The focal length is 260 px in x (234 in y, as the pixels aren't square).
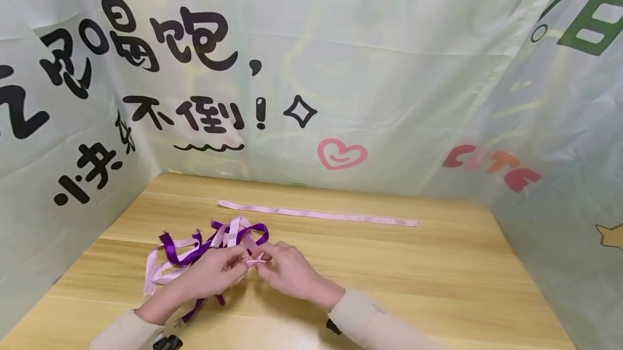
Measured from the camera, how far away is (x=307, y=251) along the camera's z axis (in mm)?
579

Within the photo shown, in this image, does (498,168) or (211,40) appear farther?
(498,168)

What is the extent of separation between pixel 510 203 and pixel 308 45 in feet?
2.182

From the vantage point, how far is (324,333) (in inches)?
18.13

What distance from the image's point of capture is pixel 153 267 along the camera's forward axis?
54.1 cm

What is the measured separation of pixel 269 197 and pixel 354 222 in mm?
247

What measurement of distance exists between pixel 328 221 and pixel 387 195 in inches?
8.99

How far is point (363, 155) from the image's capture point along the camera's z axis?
0.637m

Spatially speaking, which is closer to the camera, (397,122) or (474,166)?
(397,122)

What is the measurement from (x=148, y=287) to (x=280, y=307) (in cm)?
26.3

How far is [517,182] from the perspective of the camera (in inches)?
24.93

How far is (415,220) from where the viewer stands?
69.3 centimetres

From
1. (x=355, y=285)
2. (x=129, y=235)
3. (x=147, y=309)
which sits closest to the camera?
(x=147, y=309)

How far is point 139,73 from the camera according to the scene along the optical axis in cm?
54.4

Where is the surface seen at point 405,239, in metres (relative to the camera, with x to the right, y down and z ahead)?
(0.235, 0.178, 0.634)

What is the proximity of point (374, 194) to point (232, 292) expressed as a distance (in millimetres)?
482

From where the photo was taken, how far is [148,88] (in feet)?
1.869

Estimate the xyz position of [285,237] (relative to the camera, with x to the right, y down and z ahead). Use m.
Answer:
(-0.061, 0.165, 0.611)

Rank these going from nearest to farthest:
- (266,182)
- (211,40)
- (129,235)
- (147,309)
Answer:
(147,309), (211,40), (129,235), (266,182)

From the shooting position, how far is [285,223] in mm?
652

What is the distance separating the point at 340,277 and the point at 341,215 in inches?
7.75

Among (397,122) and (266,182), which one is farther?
(266,182)

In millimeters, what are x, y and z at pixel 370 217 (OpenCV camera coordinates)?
(159, 129, 690)
